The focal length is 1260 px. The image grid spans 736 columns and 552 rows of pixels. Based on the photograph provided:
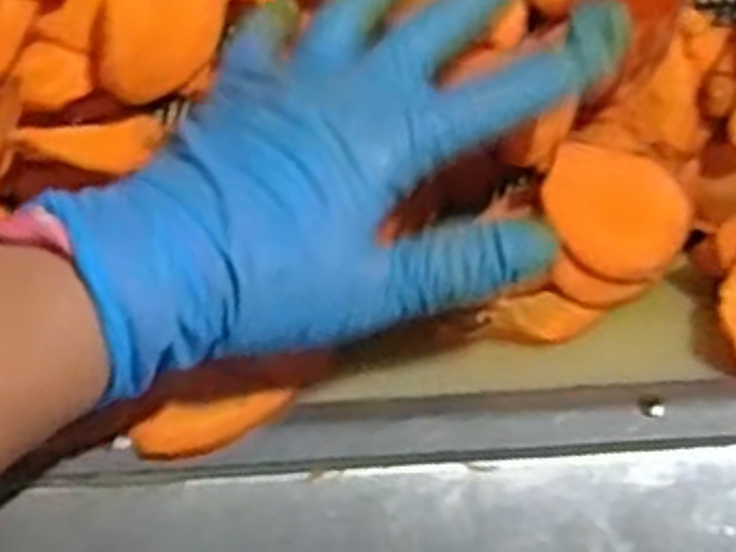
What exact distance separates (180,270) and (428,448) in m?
0.091

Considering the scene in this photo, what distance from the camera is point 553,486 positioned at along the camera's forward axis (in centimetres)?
37.1

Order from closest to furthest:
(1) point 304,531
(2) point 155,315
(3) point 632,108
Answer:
(2) point 155,315, (1) point 304,531, (3) point 632,108

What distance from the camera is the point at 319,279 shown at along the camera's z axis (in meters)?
0.353

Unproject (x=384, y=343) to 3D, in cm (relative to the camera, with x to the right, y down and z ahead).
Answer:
(0.5, 2.2, 40.6)

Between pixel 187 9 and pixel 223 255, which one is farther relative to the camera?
pixel 187 9

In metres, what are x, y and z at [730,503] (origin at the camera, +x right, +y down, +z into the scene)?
(0.107, 0.067, 0.367)

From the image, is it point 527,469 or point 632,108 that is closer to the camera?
point 527,469

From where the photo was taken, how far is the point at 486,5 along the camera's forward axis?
1.330 feet

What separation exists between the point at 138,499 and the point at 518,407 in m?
0.117

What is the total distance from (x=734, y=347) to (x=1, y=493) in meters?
0.225

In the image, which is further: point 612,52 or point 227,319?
point 612,52

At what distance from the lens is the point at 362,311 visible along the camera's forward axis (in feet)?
1.180

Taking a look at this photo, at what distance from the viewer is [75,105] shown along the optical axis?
467 mm

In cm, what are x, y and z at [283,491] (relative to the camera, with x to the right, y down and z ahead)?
(-2.5, 6.4, 37.8)

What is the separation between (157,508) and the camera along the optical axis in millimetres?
376

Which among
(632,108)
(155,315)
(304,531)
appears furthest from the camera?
(632,108)

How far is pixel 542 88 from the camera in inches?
15.28

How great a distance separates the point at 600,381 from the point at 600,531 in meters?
0.048

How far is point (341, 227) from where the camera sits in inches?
14.08

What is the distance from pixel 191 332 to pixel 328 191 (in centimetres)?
5.5

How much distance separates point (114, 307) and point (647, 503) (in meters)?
0.163

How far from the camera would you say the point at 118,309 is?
33.7 centimetres
